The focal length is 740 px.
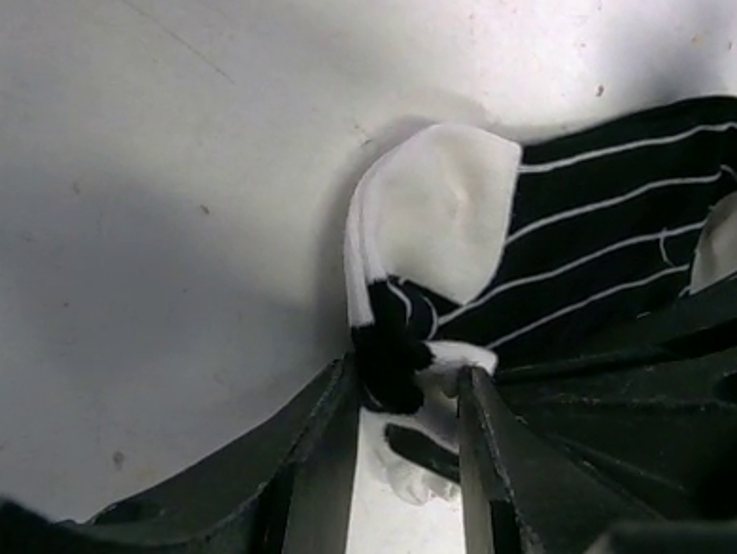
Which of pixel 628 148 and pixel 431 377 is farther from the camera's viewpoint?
pixel 628 148

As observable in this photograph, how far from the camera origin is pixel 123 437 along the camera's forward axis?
143 mm

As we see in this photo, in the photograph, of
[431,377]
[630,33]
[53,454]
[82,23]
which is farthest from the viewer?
[630,33]

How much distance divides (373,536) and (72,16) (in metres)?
0.158

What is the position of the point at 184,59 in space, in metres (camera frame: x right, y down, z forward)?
(-0.028, -0.034, 0.119)

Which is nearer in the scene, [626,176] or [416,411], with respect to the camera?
[416,411]

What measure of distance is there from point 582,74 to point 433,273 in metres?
0.064

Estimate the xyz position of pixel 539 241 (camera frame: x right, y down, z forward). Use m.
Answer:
(0.043, -0.009, 0.183)

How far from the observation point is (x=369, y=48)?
0.455ft

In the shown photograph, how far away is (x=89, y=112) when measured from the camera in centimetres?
11.3

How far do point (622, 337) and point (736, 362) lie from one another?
28 millimetres

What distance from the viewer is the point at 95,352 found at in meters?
0.131

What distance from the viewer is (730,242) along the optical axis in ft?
0.791

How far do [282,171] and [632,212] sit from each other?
0.110 meters

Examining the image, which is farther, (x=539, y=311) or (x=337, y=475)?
(x=539, y=311)

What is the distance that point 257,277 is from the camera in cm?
14.6

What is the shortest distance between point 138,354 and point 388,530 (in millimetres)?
110

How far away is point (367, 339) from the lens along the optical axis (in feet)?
0.508

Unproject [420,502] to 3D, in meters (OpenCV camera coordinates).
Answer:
(0.014, 0.059, 0.194)

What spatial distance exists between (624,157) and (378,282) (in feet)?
0.272

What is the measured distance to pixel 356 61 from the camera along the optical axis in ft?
0.454

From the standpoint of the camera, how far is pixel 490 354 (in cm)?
17.1

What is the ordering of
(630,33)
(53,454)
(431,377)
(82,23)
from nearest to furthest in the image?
(82,23)
(53,454)
(431,377)
(630,33)
